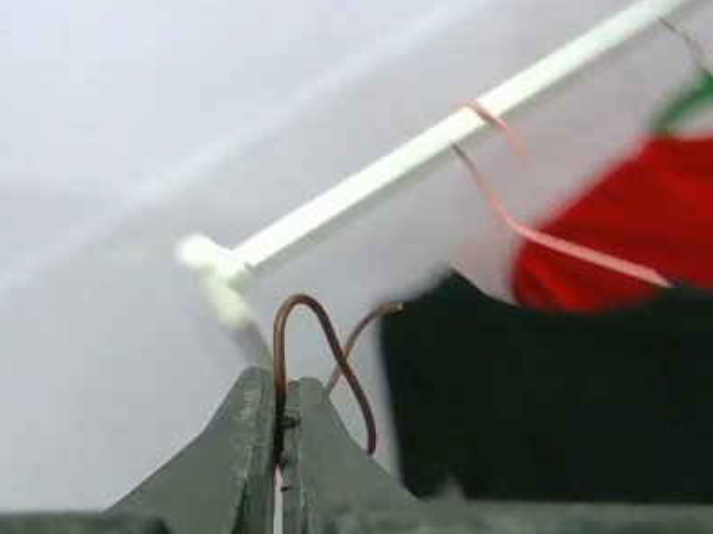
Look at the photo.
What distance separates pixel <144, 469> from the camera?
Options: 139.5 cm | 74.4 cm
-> 74.4 cm
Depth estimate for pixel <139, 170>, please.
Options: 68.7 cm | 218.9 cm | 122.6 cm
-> 68.7 cm
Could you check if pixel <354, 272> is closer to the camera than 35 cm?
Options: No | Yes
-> No
